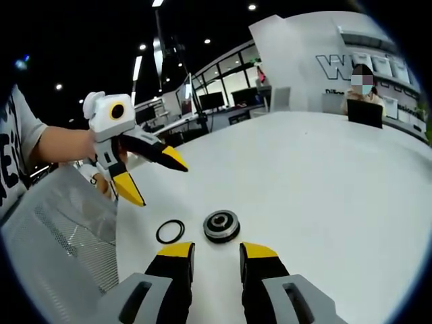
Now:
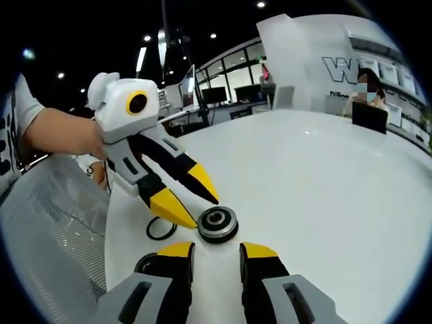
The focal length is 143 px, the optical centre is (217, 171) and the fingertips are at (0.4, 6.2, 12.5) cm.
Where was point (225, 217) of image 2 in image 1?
[228, 219]
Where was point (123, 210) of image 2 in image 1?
[131, 217]
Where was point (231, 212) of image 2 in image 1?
[233, 215]
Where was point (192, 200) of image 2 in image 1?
[197, 205]
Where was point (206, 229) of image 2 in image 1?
[211, 231]
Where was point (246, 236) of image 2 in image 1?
[246, 237]
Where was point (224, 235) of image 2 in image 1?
[227, 235]
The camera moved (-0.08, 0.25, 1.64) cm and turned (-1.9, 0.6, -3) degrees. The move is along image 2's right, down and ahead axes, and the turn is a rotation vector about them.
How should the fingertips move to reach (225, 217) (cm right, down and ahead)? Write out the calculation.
Same point in image 1: (228, 219)
Lens distortion: small
Without the rotation = (228, 219) rotated by (1.9, -0.6, 3) degrees = (224, 214)
Shift in y = 214 − 217 = -3 px, too small to triangulate
Depth ≈ 14.2 cm
Right of the camera = (x − centre x) × depth ÷ focal length = (225 − 217) × 14.2 ÷ 143 = 0.8 cm
Down from the camera = (y − centre y) × depth ÷ focal length = (217 − 171) × 14.2 ÷ 143 = 4.6 cm
Offset = (right, down, depth) − fingertips = (0.8, 4.6, 14.2) − (0.4, 6.2, 12.5) = (0.4, -1.6, 1.7) cm
Between the fingers? no
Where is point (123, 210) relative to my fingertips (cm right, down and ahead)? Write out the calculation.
Same point in image 1: (131, 217)
Lens distortion: too large to triangulate
Depth ≈ 21.2 cm
Right of the camera ≈ -17.1 cm
Down from the camera ≈ 7.0 cm
Offset = (right, down, depth) − fingertips = (-17.1, 7.0, 21.2) − (0.4, 6.2, 12.5) = (-17.5, 0.8, 8.7) cm
Between the fingers? no
